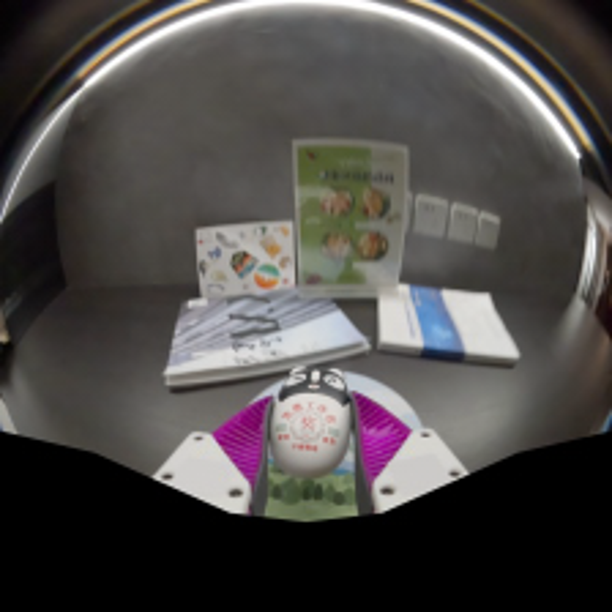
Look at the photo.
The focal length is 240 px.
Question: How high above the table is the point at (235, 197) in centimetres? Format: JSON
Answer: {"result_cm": 21.0}

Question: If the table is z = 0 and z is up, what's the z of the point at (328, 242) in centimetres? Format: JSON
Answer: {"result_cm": 12.5}

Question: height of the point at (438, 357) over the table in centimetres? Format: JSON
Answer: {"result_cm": 0.0}

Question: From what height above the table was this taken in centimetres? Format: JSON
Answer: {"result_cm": 24.9}

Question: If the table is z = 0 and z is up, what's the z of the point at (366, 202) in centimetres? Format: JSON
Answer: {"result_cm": 21.0}

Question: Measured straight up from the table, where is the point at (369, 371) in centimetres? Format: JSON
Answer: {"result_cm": 0.0}

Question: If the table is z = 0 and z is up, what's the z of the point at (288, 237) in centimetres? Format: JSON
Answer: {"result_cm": 11.7}

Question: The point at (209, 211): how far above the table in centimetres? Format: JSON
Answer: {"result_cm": 18.2}

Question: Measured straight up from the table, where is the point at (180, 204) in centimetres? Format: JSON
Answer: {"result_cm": 20.8}

